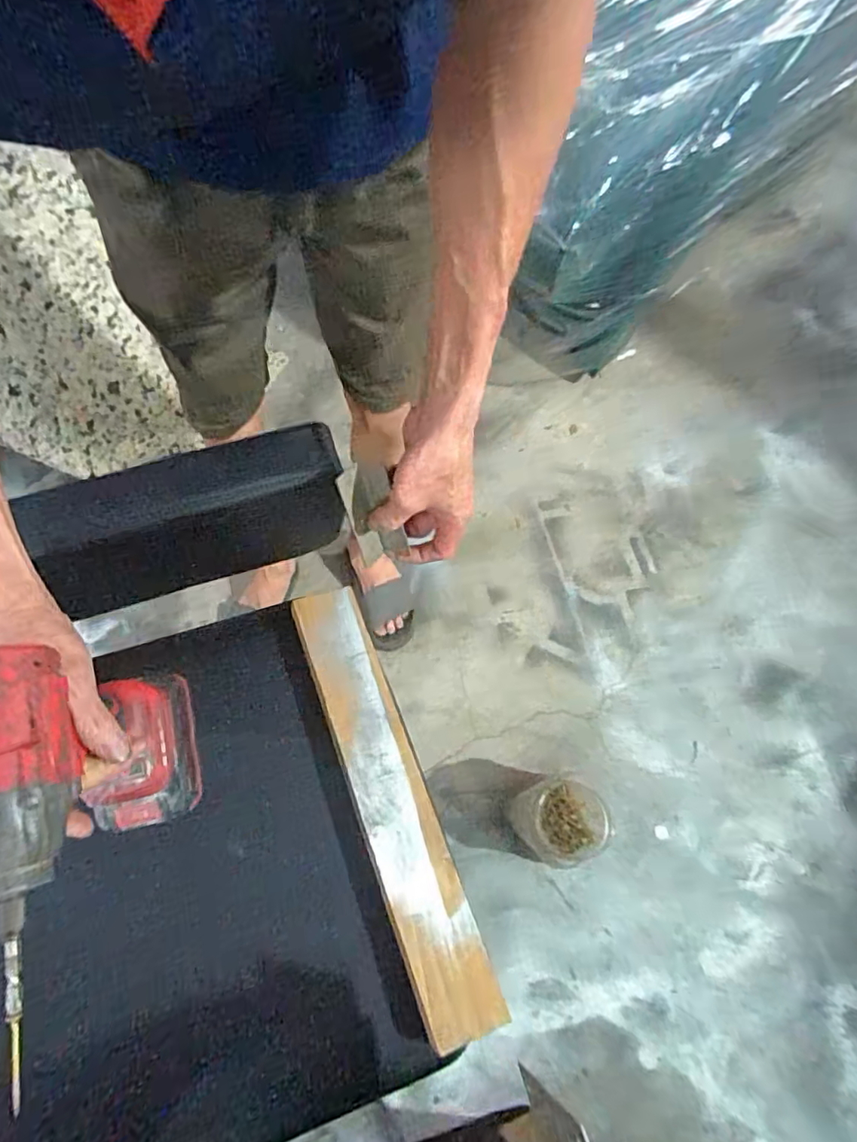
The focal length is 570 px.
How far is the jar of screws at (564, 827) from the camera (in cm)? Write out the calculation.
Edges: (506, 819), (610, 819)
Physical size ~ 17.2 cm
Size in pixels = 610 - 506 = 104 px
Distance = focal length * physical size / size in pixels = 570 * 17.2 / 104 = 94.3 cm
